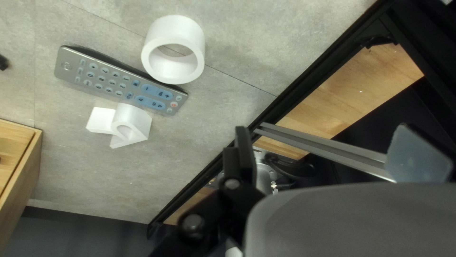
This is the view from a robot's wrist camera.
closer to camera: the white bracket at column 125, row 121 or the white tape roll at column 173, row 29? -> the white tape roll
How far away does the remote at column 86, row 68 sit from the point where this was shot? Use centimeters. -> 28.9 centimetres
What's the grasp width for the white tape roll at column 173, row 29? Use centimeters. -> 6.2 centimetres
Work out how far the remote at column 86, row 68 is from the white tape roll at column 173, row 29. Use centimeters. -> 11.6 centimetres
